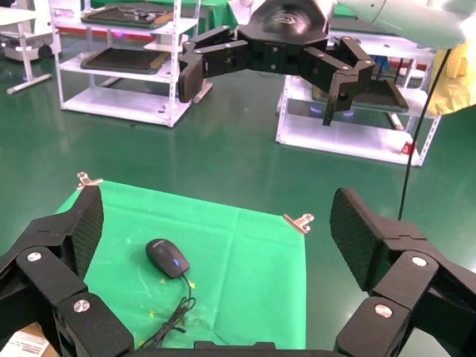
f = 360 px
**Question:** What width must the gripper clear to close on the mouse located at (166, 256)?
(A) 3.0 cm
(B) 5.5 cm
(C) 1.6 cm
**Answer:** B

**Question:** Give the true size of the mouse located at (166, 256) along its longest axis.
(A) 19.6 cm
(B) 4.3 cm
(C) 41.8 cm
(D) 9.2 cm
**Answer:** D

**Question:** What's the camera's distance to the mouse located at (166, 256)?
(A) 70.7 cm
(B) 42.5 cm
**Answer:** A

